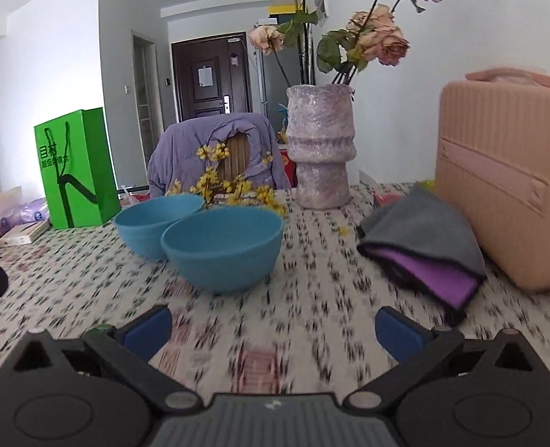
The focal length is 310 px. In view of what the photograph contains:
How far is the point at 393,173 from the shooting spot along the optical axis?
1178 mm

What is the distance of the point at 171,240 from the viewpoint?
39.0 centimetres

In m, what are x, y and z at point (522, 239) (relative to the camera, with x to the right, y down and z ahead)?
(0.290, 0.015, 0.281)

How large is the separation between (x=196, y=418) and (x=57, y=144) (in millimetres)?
781

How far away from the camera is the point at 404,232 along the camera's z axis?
381mm

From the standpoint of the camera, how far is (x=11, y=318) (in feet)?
1.070

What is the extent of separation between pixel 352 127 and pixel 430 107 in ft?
1.306

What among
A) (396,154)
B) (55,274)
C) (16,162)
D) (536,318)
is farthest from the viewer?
(16,162)

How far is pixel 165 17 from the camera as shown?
12.982 ft

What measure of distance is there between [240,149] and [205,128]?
0.641 feet

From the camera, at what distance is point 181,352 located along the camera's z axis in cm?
28.4

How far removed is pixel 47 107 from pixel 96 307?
330.3 cm

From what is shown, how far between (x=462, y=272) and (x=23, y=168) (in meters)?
3.979

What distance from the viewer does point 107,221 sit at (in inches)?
27.02

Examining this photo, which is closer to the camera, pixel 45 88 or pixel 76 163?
pixel 76 163

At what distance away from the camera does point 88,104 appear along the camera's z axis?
2.524 meters

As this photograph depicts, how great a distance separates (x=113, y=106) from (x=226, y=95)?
2.333m

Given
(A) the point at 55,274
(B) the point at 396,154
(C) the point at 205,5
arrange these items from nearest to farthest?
(A) the point at 55,274, (B) the point at 396,154, (C) the point at 205,5

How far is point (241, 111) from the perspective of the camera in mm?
4847

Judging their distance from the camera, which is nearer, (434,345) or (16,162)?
(434,345)

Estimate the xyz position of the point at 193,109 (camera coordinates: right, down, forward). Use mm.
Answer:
(-1340, -1883, 4819)

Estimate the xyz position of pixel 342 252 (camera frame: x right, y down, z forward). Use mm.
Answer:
(99, 43, 453)

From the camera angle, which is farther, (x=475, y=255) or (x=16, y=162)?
(x=16, y=162)
